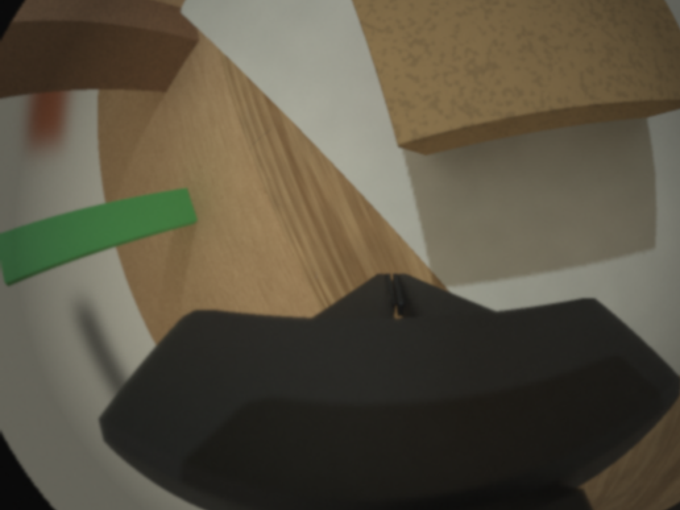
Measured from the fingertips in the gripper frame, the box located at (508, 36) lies 36 mm to the right, 96 mm up and 23 mm back.
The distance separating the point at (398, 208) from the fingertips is 48 mm.
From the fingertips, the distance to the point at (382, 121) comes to 86 mm.
